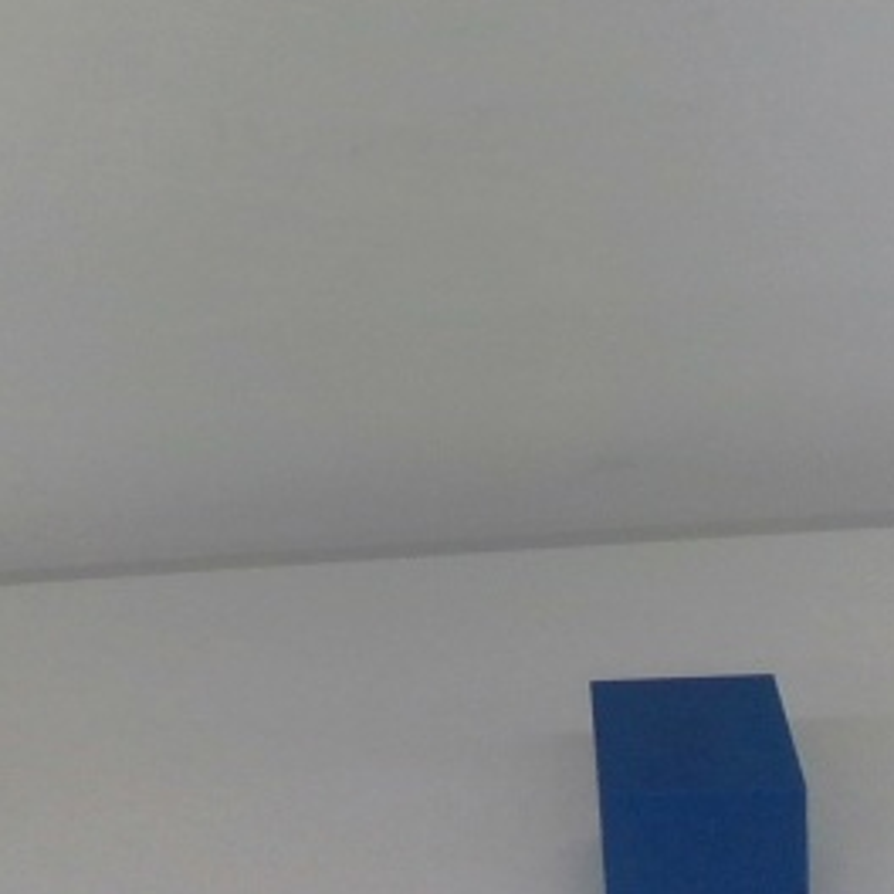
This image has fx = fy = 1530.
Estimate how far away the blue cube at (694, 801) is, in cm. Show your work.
True size ≈ 4.7 cm
Edges: (601, 806), (804, 797)
Size in the image = √((804 − 601)² + (806 − 797)²) = 203 px
Distance = focal length × true size / size in the image = 1530 × 4.7 / 203 = 35.4 cm
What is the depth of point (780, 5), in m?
0.563
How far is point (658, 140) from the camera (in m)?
0.581
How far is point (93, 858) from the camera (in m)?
0.436
